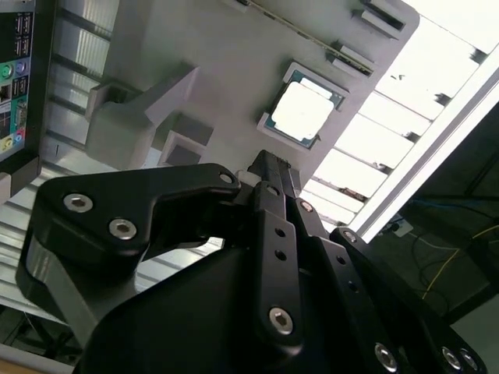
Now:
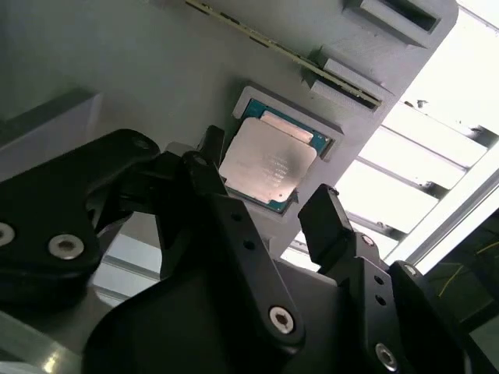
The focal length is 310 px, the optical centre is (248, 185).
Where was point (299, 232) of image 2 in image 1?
[319, 167]
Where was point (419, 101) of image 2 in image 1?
[400, 75]
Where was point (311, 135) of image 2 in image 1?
[330, 94]
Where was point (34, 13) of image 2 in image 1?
[165, 17]
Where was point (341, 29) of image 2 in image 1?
[350, 28]
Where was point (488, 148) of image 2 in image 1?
[444, 106]
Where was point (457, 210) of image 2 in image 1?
[427, 151]
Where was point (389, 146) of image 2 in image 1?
[380, 105]
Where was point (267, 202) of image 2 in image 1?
[300, 139]
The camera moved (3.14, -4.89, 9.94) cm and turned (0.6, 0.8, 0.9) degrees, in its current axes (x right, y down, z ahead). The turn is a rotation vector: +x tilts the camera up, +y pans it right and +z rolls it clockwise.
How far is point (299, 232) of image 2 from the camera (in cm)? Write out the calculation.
Match in image 1: (319, 167)
Lens distortion: small
With the camera's turn undone = (319, 167) rotated by (-0.6, -0.8, -0.9) degrees = (314, 169)
Disparity in y = 169 - 232 = -63 px
Pixels from centre = 169 - 185 = -16 px
Depth = (focal length · move down - pixels from centre · move ahead) / disparity = (310 · (-4.89) - (-16) · 9.94) / (-63) = (-1515.9 - (-159.04)) / (-63) = -1356.86 / (-63) = 21.5 cm
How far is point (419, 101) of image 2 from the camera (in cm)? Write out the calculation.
Match in image 1: (400, 75)
Lens distortion: small
With the camera's turn undone = (400, 75) rotated by (-0.6, -0.8, -0.9) degrees = (392, 77)
Disparity in x = 392 - 419 = -27 px
Pixels from centre = 392 - 248 = 144 px
Depth = (focal length · move right - pixels from centre · move ahead) / disparity = (310 · 3.14 - 144 · 9.94) / (-27) = (973.4 - 1431.36) / (-27) = -457.96 / (-27) = 17.0 cm
